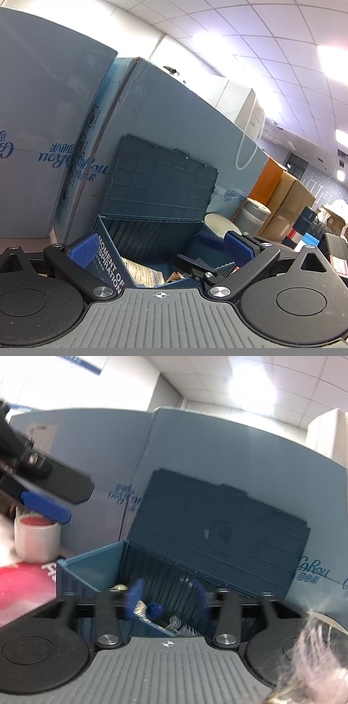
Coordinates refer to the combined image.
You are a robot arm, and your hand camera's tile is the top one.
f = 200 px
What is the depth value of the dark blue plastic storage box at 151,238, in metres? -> 0.293m.
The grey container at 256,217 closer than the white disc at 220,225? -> No.
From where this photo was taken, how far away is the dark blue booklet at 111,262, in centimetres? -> 18.5cm.
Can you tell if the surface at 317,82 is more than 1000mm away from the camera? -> Yes.
